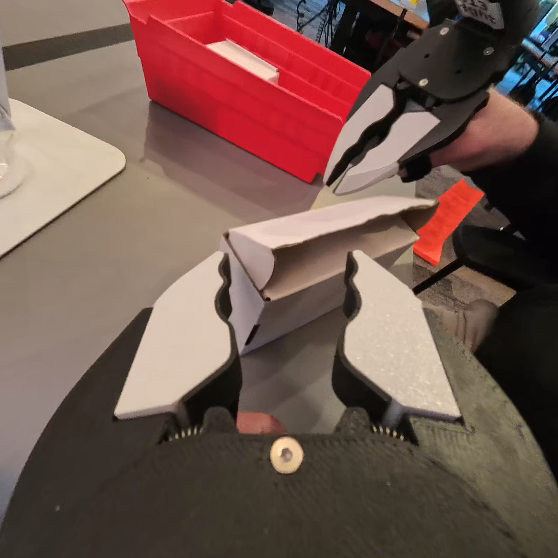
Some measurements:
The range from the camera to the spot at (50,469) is 5.3 cm.
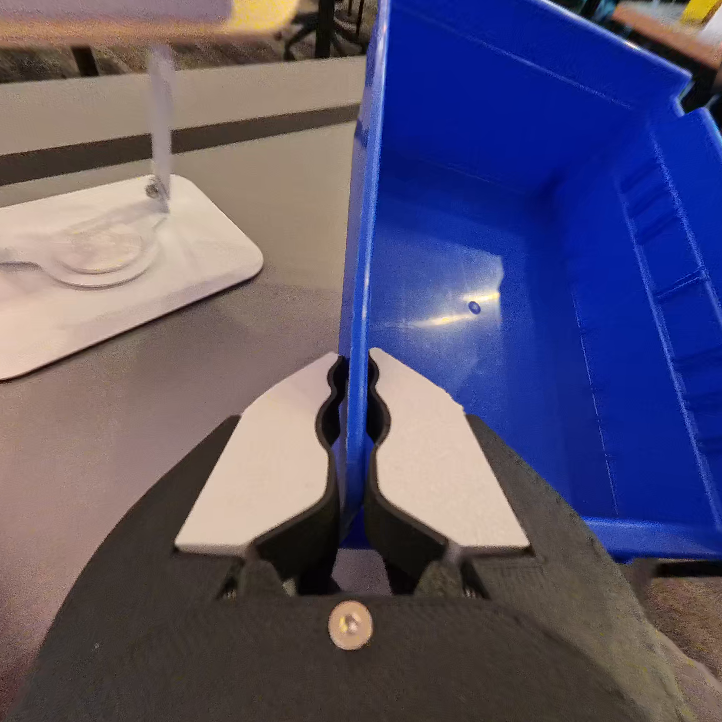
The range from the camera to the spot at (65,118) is 38.7 cm.
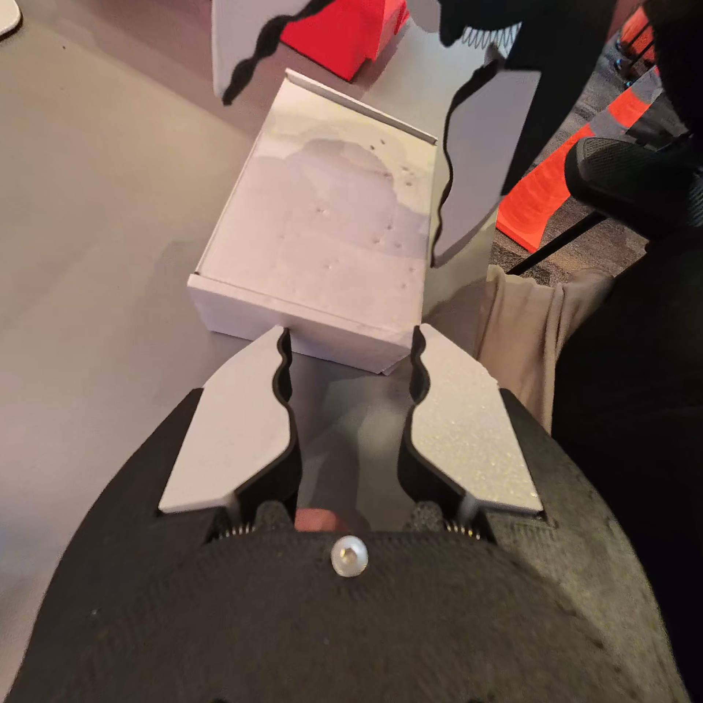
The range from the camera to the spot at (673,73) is 18.4 cm.
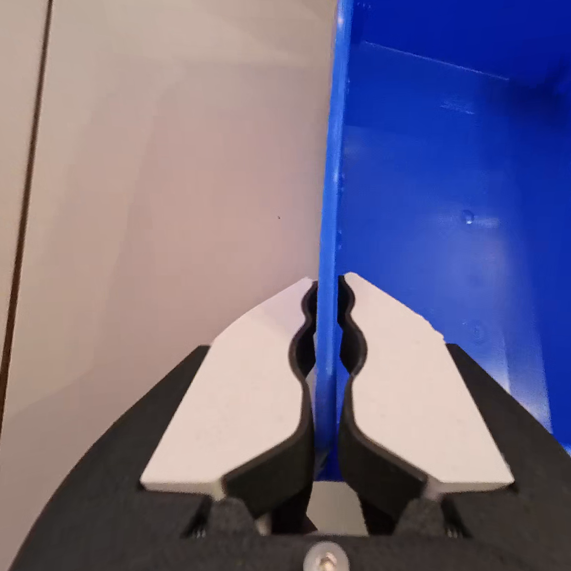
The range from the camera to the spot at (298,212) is 26.0 cm.
